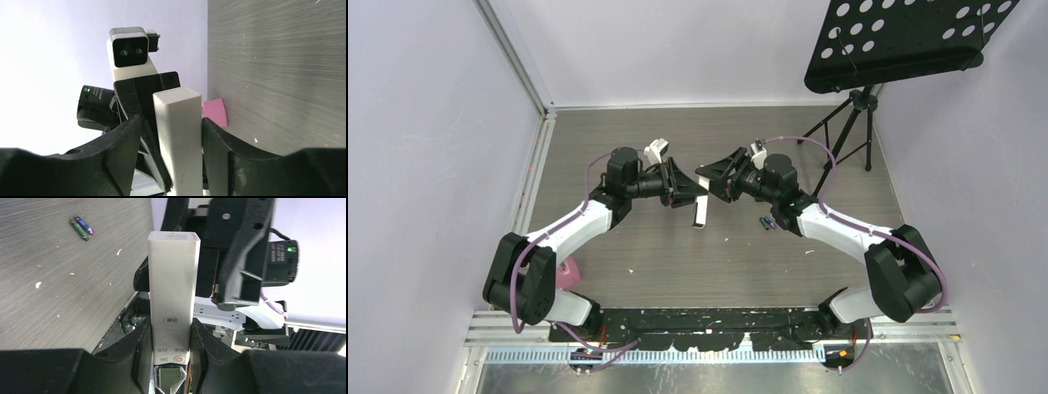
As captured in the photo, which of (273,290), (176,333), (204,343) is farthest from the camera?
(273,290)

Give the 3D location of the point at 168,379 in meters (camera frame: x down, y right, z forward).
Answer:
(0.069, -0.004, 0.146)

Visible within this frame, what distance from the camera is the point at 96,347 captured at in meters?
0.402

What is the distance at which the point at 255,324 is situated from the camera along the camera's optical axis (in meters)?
0.486

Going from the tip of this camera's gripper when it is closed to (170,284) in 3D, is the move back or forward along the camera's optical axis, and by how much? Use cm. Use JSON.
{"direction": "back", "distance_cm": 4.2}

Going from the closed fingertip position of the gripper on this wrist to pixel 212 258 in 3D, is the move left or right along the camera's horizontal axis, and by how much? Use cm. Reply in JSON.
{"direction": "right", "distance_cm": 4.3}

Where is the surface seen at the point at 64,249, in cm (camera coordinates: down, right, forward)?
(-7.8, -18.0, 29.1)

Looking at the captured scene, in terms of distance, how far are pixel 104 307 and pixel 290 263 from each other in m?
0.372

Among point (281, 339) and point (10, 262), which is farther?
point (281, 339)

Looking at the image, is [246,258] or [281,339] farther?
[281,339]

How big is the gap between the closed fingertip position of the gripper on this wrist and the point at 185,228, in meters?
0.100

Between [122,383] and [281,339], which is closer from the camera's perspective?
[122,383]

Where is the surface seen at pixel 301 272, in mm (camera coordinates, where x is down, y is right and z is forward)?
(-98, 516, 702)

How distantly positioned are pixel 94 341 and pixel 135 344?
350mm

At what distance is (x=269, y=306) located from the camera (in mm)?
390

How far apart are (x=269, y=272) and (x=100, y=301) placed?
0.340 meters

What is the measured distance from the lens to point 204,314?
516 millimetres

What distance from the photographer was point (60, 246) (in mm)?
282

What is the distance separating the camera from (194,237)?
0.100m

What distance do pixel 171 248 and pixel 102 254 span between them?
13.34 inches

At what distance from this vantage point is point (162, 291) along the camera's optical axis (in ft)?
0.360

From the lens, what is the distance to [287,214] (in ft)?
1.953

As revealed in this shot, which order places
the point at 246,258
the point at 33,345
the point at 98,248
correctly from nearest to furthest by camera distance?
the point at 246,258, the point at 33,345, the point at 98,248

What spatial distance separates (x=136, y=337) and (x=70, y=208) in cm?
30.3

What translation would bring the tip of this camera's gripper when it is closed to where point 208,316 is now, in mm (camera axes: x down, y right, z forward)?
(42, 107, 364)

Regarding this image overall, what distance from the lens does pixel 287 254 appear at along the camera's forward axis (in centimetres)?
21.4
